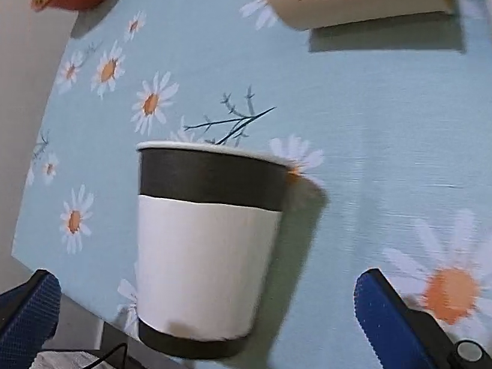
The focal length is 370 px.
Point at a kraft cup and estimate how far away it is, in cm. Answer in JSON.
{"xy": [210, 204], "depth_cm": 14.4}
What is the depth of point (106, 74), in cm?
36.5
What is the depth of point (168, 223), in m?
0.150
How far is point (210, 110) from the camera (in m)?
0.242
